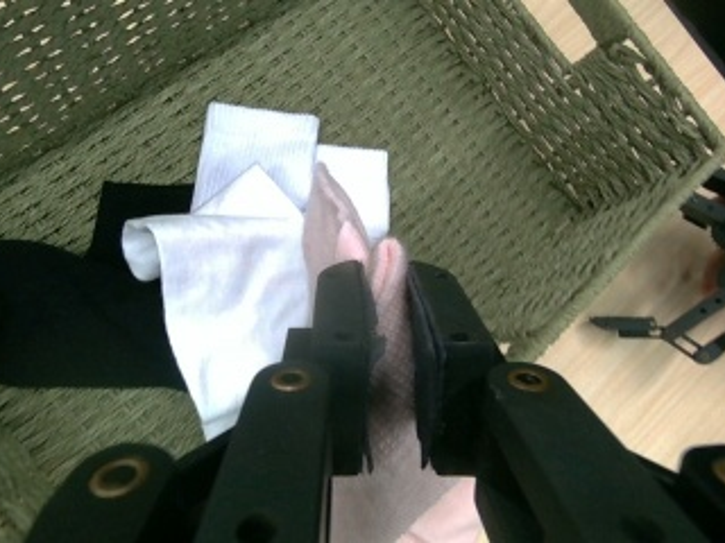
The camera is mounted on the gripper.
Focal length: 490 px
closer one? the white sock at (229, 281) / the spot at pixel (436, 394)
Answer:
The spot at pixel (436, 394).
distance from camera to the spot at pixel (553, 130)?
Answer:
Approx. 0.336 m.
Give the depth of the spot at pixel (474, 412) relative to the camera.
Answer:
Approx. 0.080 m.
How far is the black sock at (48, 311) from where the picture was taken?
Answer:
Approx. 0.252 m.
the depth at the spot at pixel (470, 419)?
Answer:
Approx. 0.080 m.
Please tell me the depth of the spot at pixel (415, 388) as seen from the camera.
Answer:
Approx. 0.095 m.
